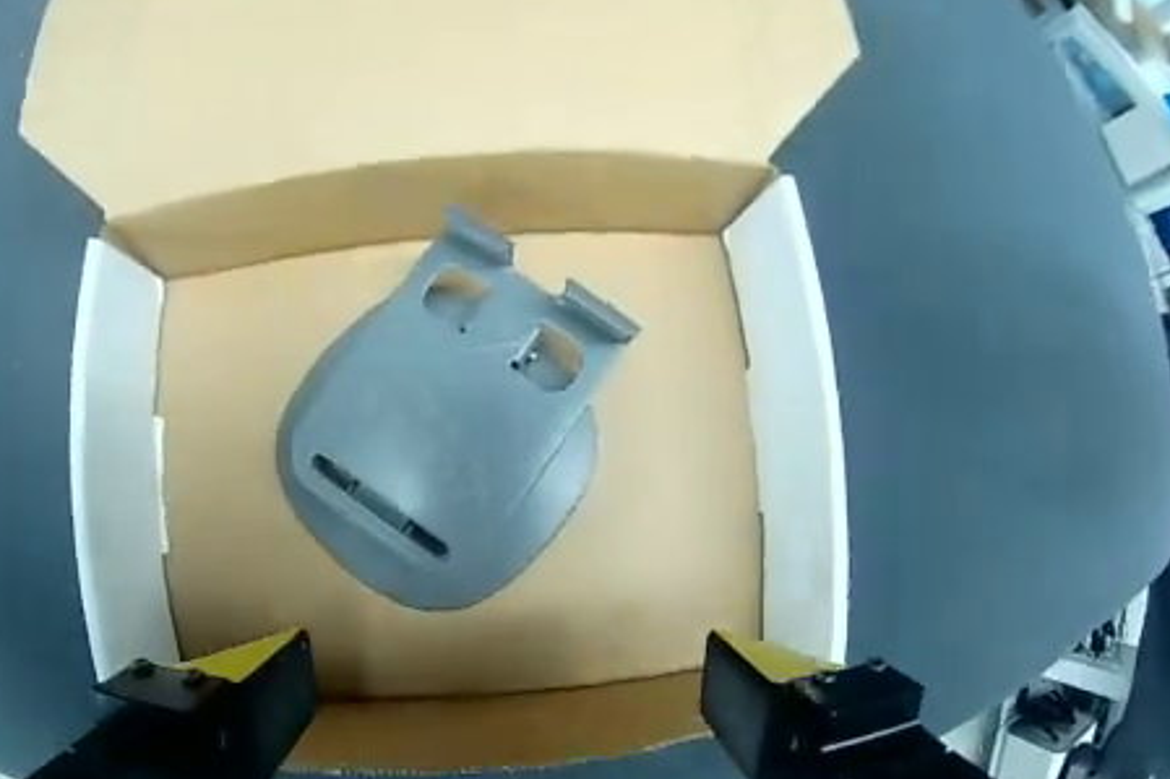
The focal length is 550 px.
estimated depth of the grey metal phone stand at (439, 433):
14.6 cm
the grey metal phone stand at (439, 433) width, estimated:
8.5 cm
